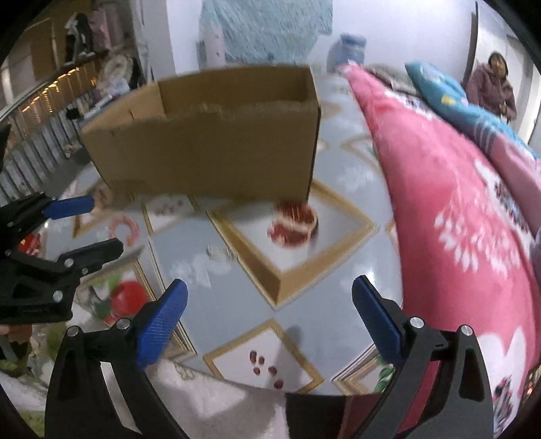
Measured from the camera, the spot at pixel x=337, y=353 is 13.4 cm away.
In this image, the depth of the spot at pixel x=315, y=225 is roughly 21.1 cm.
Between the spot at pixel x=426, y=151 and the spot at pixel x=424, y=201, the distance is 11.8 cm.
